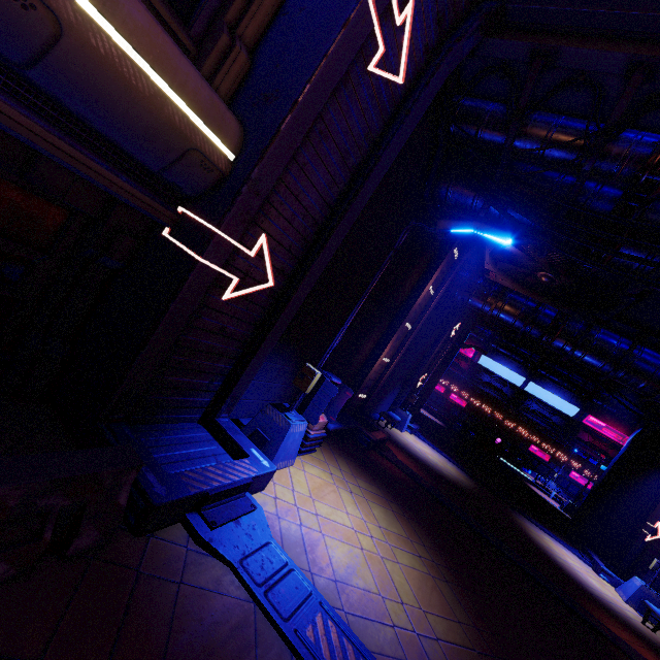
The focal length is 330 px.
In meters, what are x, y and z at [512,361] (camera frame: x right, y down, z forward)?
(18.51, 3.20, 33.56)

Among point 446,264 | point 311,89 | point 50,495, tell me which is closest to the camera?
point 50,495

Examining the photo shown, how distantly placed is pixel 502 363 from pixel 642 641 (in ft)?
84.3

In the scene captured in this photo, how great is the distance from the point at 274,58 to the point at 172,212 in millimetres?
2483

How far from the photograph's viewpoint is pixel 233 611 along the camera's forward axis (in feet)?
11.5

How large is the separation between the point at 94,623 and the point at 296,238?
513 centimetres

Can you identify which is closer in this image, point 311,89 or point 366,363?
point 311,89

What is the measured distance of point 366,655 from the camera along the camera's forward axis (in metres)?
3.89

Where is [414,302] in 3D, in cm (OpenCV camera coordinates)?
(303, -98, 1188)

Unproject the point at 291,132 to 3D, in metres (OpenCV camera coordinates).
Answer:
(-0.49, -2.52, 4.21)

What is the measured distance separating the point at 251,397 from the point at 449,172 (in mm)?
7231

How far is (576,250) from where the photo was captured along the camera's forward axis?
23.7 ft

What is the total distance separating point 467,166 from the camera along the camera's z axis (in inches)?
312

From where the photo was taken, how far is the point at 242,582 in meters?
3.85

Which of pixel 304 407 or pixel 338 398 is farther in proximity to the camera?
pixel 338 398

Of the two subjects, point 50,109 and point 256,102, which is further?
point 256,102

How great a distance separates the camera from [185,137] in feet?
12.0

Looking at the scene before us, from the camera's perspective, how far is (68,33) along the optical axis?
2635mm

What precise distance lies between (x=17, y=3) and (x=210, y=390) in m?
4.96

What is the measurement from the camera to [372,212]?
7.42m

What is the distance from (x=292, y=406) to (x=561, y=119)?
7.71m

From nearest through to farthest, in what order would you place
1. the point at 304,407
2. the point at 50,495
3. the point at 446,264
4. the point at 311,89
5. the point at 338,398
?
the point at 50,495 → the point at 311,89 → the point at 304,407 → the point at 338,398 → the point at 446,264

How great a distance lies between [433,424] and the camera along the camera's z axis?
101 ft
